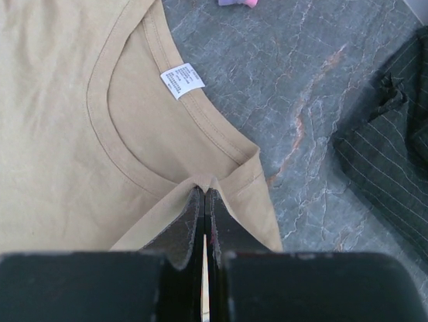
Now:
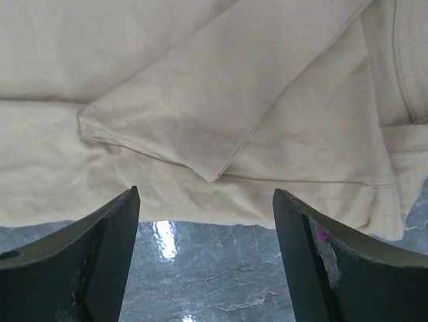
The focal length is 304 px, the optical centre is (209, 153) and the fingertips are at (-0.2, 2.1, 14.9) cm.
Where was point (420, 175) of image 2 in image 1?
[262, 197]
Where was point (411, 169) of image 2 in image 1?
[252, 196]
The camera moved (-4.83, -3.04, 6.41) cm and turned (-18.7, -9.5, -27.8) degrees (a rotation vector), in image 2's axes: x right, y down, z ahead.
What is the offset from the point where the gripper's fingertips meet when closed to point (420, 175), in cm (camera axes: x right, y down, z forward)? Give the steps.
In image 1: (262, 197)
Lens distortion: small
Without the rotation = (262, 197) rotated by (18.7, 9.5, 27.8) degrees = (310, 133)
Shift in x = 310 - 420 = -110 px
Pixels from centre = 310 - 209 = 101 px
Depth = (focal length · move right - pixels from centre · move ahead) / shift = (304 · (-4.83) - 101 · 6.41) / (-110) = (-1468.32 - 647.41) / (-110) = -2115.73 / (-110) = 19.2 cm
Right of the camera ≈ 13.5 cm
Down from the camera ≈ 1.4 cm
Offset = (right, down, depth) - fingertips = (13.5, 1.4, 19.2) - (-0.2, 2.1, 14.9) = (13.7, -0.7, 4.3) cm
Between the fingers? no
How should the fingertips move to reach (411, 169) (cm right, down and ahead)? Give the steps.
In image 1: (252, 196)
Lens distortion: small
Without the rotation = (252, 196) rotated by (18.7, 9.5, 27.8) degrees = (301, 128)
Shift in x = 301 - 411 = -110 px
Pixels from centre = 301 - 209 = 92 px
Depth = (focal length · move right - pixels from centre · move ahead) / shift = (304 · (-4.83) - 92 · 6.41) / (-110) = (-1468.32 - 589.72) / (-110) = -2058.04 / (-110) = 18.7 cm
Right of the camera ≈ 12.6 cm
Down from the camera ≈ 1.0 cm
Offset = (right, down, depth) - fingertips = (12.6, 1.0, 18.7) - (-0.2, 2.1, 14.9) = (12.8, -1.1, 3.8) cm
Between the fingers? no
